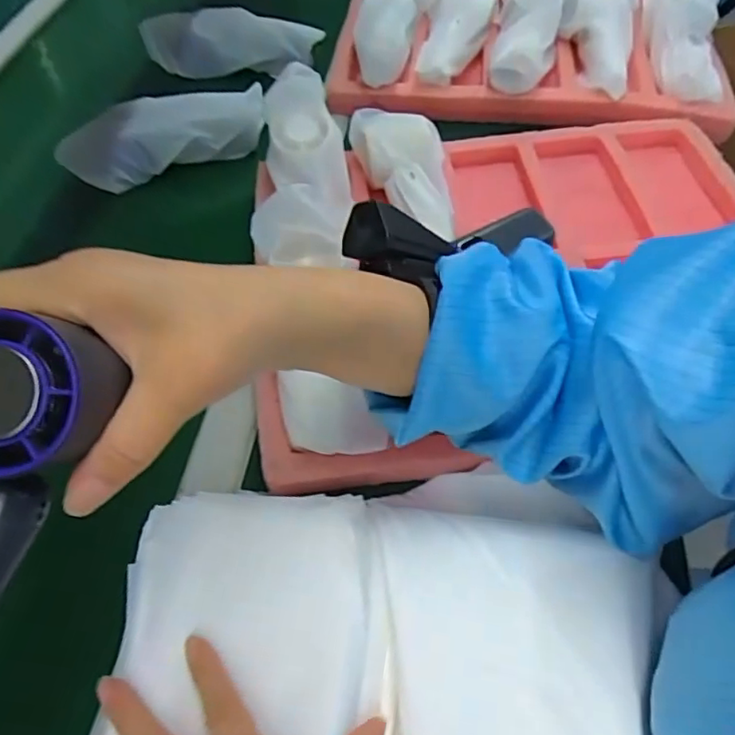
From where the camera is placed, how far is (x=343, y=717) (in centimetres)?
27.7

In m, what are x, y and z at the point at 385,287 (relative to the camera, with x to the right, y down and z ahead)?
(0.008, -0.037, 0.276)

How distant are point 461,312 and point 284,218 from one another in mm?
182

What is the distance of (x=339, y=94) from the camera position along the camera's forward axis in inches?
23.97

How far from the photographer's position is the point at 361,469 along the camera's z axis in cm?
38.2

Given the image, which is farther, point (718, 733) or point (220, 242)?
point (220, 242)

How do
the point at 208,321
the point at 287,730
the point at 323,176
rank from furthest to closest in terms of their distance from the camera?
the point at 323,176, the point at 287,730, the point at 208,321

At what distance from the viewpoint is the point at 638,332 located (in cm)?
24.4

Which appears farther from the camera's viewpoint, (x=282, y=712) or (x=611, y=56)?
(x=611, y=56)

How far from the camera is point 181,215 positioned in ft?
1.961

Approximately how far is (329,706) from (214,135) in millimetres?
496

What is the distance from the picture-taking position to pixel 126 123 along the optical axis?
53.6 cm

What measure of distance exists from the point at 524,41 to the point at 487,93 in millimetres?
61

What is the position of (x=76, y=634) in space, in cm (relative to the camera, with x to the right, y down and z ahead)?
(-29.9, 27.5, 60.8)

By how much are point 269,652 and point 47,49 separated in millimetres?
1281

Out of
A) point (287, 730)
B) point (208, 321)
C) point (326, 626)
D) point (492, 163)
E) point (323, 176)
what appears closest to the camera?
point (208, 321)

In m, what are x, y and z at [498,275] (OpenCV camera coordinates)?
(0.065, -0.045, 0.291)

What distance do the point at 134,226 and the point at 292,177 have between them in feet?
0.646

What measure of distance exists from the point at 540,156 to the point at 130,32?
103.5 centimetres

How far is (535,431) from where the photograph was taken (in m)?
0.312

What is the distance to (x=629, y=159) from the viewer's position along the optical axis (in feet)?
1.888

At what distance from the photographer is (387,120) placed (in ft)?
1.666

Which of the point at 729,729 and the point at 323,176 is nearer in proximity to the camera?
the point at 729,729
